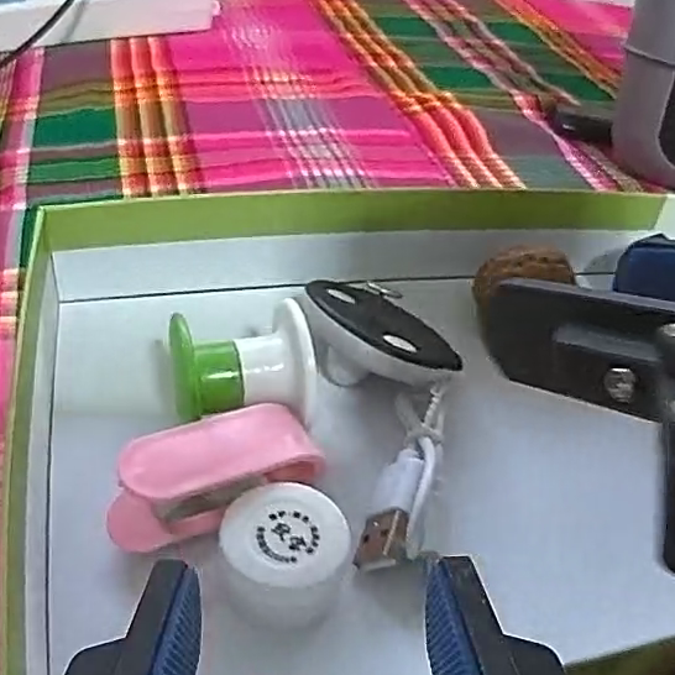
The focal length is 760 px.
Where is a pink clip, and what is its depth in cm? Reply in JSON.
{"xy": [184, 474], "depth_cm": 15.2}
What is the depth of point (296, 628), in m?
0.158
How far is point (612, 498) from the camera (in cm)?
18.9
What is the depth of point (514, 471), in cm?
19.3
